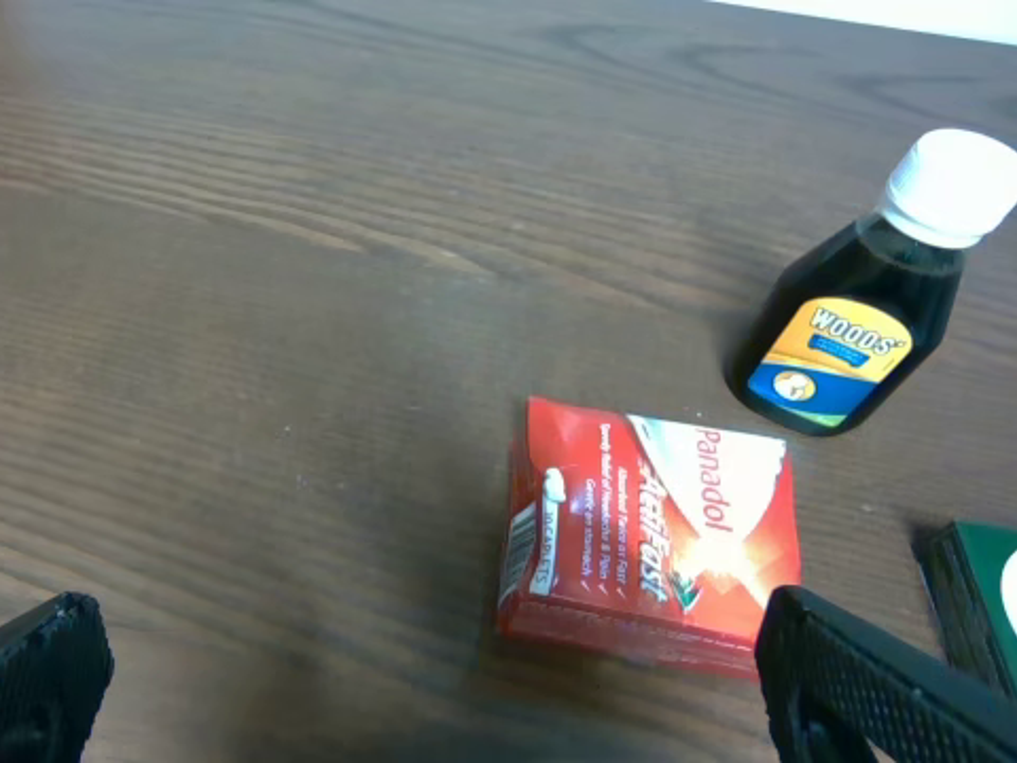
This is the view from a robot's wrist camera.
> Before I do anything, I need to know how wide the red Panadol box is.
The real-world width of the red Panadol box is close to 8.3 cm.
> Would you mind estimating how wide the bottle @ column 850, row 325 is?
The width of the bottle @ column 850, row 325 is 4.7 cm.
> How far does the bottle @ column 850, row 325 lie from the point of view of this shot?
The bottle @ column 850, row 325 appears at a camera distance of 22.1 cm.
